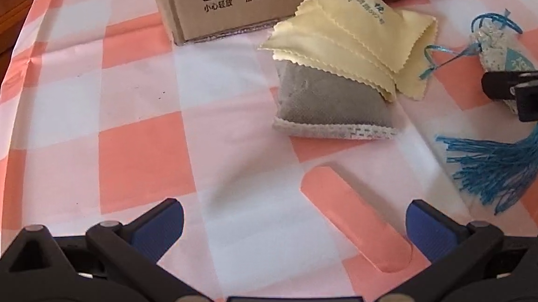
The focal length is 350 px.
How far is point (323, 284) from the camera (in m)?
0.140
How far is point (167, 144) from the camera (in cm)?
18.4
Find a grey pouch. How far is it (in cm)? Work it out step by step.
Pixel: (317, 103)
Edge pixels: (278, 97), (386, 105)
Span in pixels = √((386 − 278)² + (105 − 97)²) = 108 px
True span ≈ 6.1 cm
Distance = focal length × true span / span in pixels = 350 × 6.1 / 108 = 19.8 cm
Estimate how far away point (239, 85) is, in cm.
21.2
